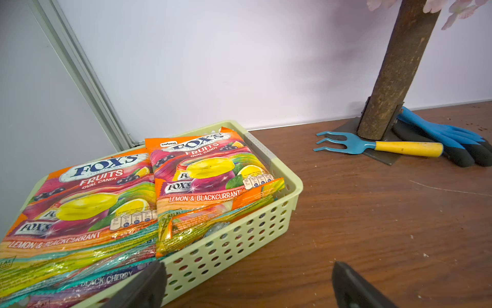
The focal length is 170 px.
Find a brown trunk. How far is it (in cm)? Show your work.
Position in the image: (393, 69)
Edges: (382, 64), (413, 77)
Span in the image = sqrt((413 - 382)^2 + (77 - 64)^2) = 34 px
Actual span: about 5.8 cm
Distance = focal length * actual span / span in the image = 170 * 5.8 / 34 = 29.0 cm
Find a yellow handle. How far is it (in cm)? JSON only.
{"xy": [409, 149], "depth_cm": 33.4}
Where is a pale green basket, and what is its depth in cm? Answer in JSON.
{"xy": [226, 240], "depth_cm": 17.1}
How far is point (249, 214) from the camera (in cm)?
17.5
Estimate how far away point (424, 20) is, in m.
0.27
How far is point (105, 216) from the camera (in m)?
0.17
